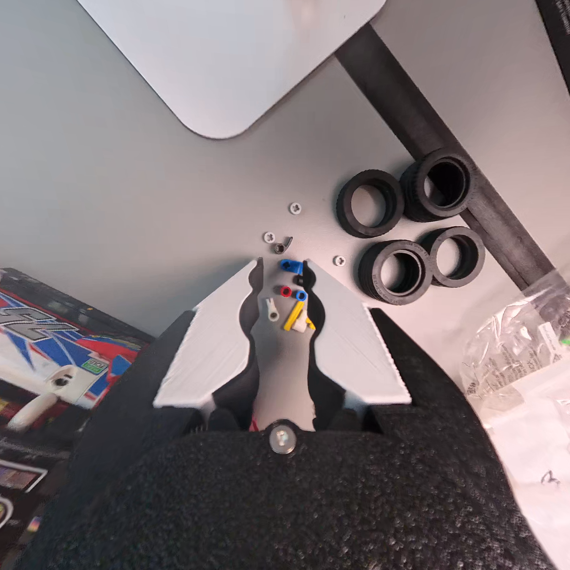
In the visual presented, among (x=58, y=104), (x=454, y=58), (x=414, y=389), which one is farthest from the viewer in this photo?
(x=454, y=58)

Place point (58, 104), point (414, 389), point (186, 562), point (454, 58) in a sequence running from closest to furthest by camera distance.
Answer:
1. point (186, 562)
2. point (414, 389)
3. point (58, 104)
4. point (454, 58)

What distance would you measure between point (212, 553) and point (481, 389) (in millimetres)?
208

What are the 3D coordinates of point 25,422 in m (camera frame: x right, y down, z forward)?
(-0.111, 0.059, 0.102)

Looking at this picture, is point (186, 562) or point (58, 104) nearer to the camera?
point (186, 562)

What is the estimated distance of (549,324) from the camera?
0.179 m

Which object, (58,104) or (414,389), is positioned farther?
(58,104)

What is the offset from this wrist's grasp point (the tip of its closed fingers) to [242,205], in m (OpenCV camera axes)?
(-0.028, -0.039, 0.009)

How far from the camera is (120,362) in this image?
133mm

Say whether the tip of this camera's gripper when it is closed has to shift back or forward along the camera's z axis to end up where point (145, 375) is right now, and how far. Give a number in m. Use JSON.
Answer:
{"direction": "back", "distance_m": 0.083}

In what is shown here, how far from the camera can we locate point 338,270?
0.173m

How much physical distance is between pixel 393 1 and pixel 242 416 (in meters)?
0.294

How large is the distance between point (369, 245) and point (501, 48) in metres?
0.163

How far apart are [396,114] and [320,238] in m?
0.099

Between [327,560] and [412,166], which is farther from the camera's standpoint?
[412,166]

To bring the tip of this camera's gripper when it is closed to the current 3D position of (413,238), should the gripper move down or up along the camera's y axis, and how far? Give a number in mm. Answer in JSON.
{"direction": "up", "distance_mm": 20}

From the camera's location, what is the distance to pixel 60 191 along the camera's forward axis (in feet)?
0.490

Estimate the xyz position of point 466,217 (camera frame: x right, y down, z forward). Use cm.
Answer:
(13.5, -5.0, 17.8)

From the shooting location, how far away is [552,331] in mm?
179

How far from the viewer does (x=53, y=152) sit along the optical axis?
14.7 cm

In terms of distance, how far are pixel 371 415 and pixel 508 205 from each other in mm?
210

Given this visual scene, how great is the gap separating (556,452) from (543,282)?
0.374 ft

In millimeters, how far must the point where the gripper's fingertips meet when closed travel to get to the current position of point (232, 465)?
117

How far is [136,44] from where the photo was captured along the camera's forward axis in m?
0.141

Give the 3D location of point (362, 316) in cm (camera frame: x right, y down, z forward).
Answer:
(3.0, 1.2, 9.2)

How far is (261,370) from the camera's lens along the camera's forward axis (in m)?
0.175

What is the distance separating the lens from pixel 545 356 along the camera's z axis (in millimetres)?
176
